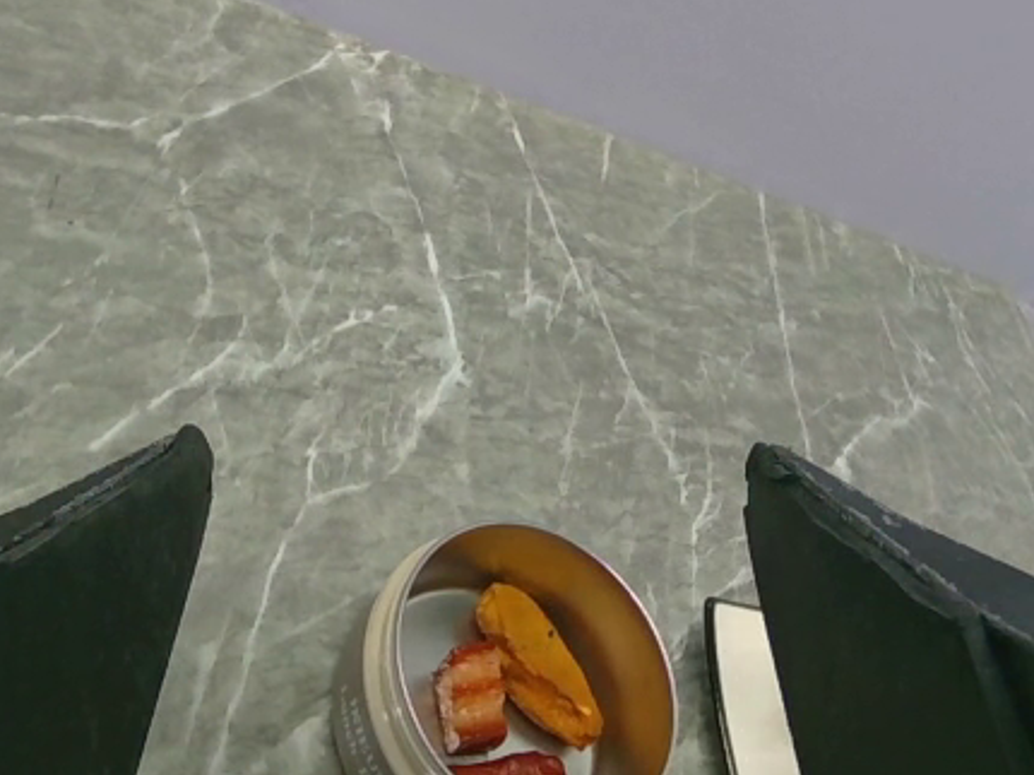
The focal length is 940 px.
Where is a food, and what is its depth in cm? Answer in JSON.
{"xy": [549, 689], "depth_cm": 35.0}
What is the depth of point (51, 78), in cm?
44.8
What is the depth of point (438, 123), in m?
0.589
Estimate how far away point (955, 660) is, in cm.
7.9
